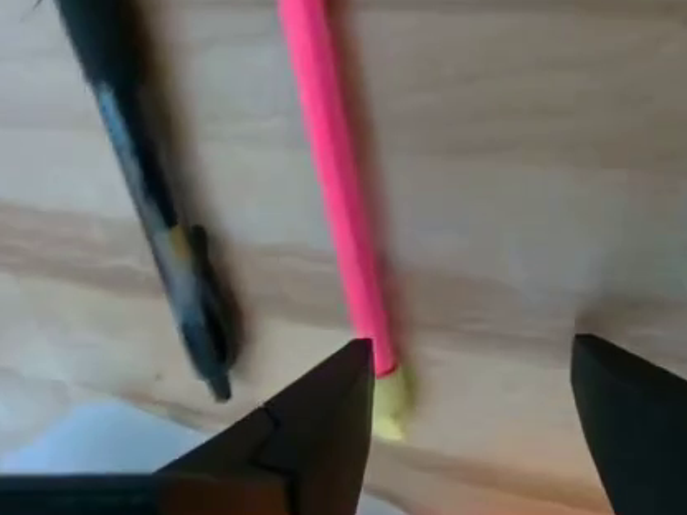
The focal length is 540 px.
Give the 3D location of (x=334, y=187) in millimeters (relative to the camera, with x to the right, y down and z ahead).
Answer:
(-1, -11, 89)

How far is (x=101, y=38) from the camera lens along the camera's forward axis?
0.091m

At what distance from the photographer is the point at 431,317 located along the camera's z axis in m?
0.099

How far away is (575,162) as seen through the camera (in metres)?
0.073

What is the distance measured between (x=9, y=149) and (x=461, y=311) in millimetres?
96

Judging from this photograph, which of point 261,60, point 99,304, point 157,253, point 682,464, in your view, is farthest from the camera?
point 99,304

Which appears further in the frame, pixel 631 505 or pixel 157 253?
pixel 157 253

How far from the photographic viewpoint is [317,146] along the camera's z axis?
0.086 metres

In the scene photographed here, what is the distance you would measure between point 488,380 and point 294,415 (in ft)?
0.149

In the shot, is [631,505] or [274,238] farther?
[274,238]

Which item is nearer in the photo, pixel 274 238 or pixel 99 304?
pixel 274 238

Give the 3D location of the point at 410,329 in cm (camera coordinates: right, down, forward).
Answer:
(1.3, 1.4, 10.2)

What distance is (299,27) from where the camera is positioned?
76 mm

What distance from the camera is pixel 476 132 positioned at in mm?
76

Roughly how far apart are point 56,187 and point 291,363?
6.1cm

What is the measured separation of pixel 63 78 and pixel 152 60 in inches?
0.79

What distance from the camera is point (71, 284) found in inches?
5.40

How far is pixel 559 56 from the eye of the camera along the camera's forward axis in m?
0.066

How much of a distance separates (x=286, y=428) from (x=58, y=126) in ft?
0.250

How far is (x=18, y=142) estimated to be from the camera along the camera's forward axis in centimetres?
11.6

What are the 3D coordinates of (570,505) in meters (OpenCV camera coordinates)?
(0.051, 0.056, 0.113)

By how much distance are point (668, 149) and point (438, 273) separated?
1.62 inches

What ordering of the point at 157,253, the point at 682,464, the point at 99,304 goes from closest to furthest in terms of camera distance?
the point at 682,464 < the point at 157,253 < the point at 99,304
